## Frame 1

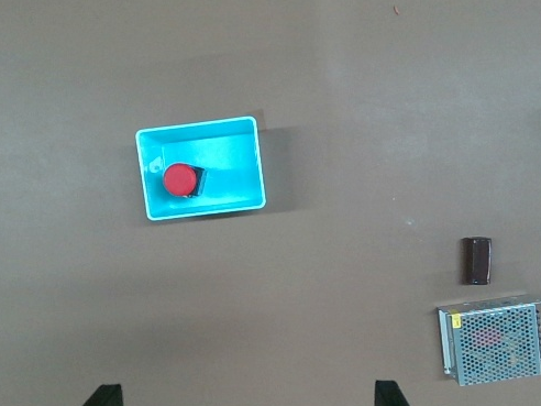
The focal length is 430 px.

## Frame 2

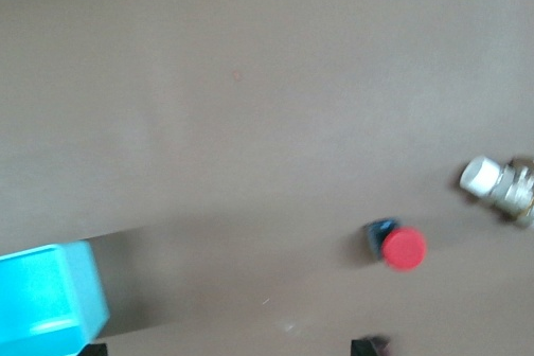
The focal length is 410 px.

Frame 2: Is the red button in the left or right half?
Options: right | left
right
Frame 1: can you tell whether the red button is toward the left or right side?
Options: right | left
left
